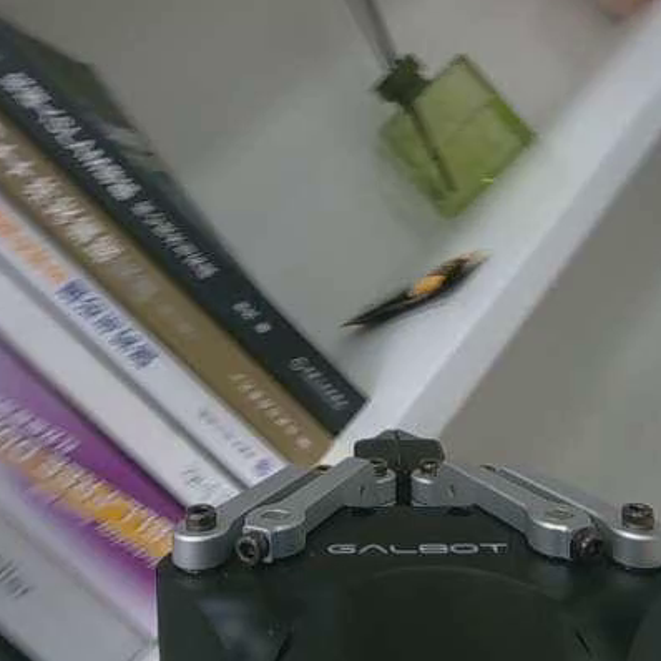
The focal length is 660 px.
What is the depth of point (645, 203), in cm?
64.9
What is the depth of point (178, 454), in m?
0.26
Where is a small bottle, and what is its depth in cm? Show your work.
Location: (454, 133)
Edges: (398, 163), (489, 81)
Size in pixels = √((489 − 398)² + (163 − 81)²) = 122 px
True size ≈ 9.6 cm
Distance = focal length × true size ÷ size in pixels = 660 × 9.6 ÷ 122 = 51.9 cm
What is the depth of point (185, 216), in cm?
27.9
